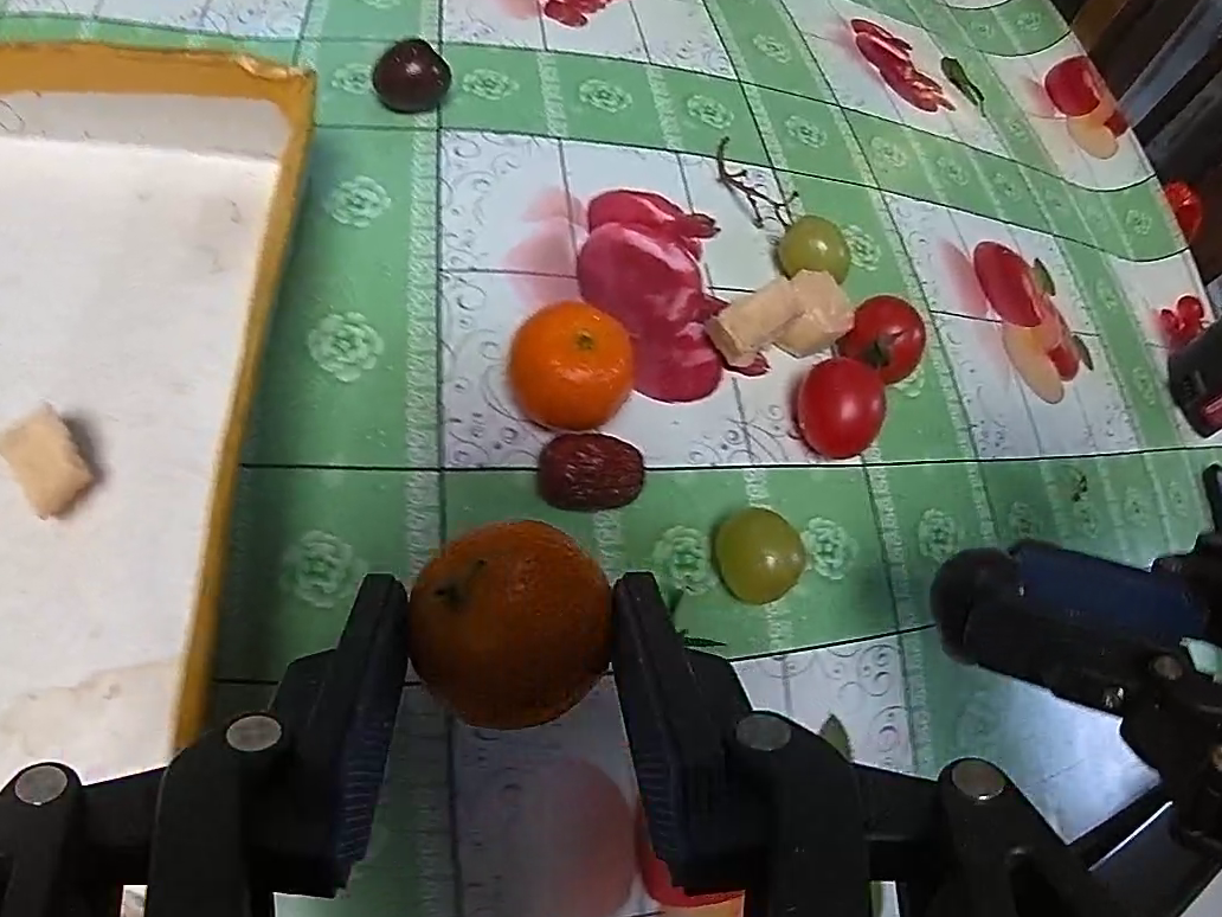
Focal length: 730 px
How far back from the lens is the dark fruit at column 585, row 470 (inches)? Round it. around 7 in
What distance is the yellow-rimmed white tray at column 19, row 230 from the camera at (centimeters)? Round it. around 20 cm
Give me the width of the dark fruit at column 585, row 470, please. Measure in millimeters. around 20 mm
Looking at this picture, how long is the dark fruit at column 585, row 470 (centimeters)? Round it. around 3 cm
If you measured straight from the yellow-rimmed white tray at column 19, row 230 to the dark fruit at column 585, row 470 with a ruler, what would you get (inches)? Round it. around 8 in
